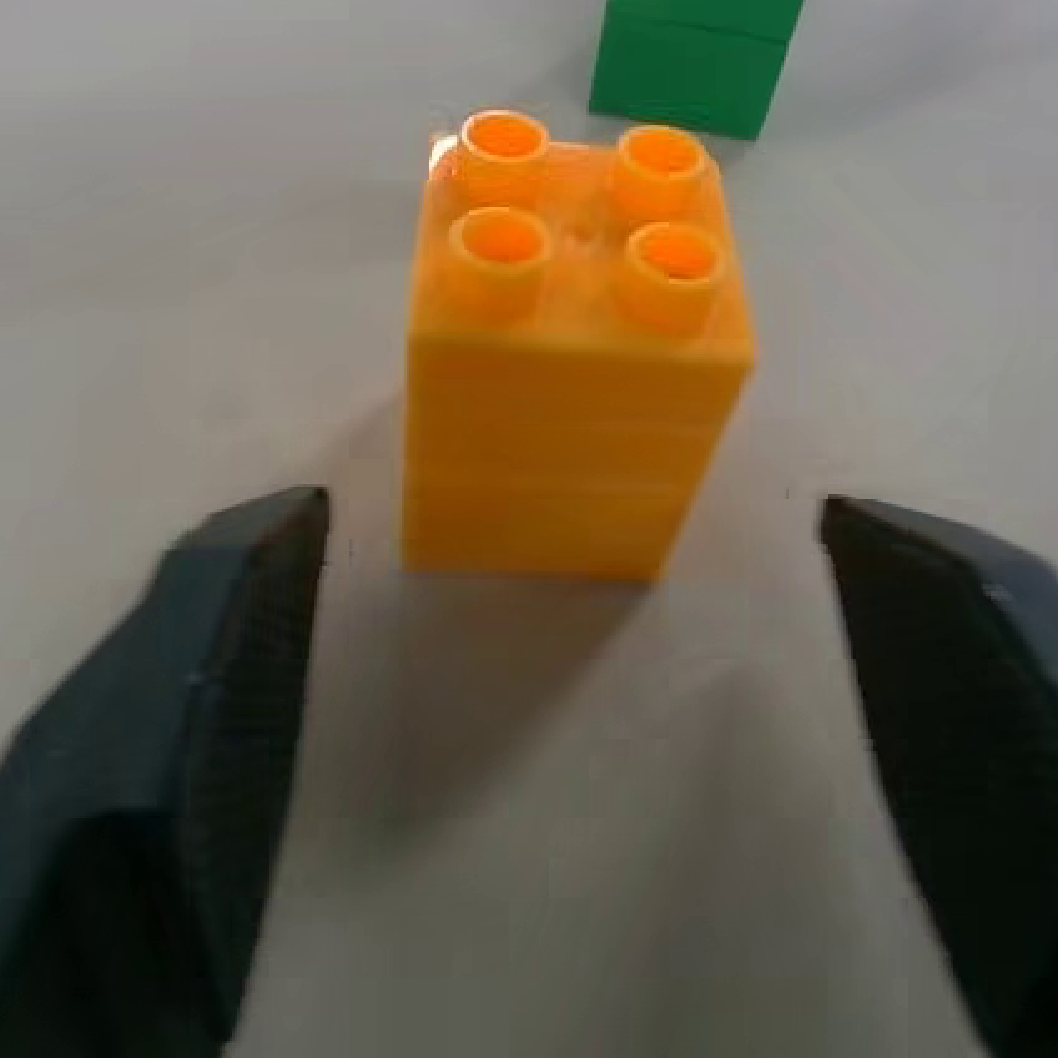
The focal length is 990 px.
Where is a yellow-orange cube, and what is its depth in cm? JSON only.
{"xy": [575, 370], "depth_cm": 8.8}
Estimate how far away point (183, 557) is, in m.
0.07
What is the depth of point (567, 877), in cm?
9.0
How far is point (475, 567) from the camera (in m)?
0.11
